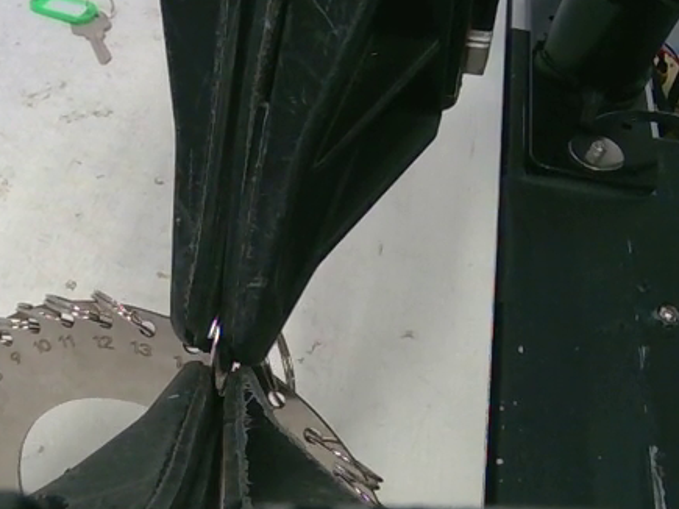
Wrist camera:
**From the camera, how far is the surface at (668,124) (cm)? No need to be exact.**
approximately 42 centimetres

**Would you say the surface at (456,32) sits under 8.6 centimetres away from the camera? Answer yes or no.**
no

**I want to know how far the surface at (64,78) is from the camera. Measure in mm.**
approximately 391 millimetres

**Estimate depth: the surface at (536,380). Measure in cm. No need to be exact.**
approximately 31 centimetres

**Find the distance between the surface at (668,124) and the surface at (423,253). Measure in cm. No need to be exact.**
approximately 18 centimetres

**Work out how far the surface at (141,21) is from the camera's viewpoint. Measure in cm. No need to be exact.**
approximately 44 centimetres

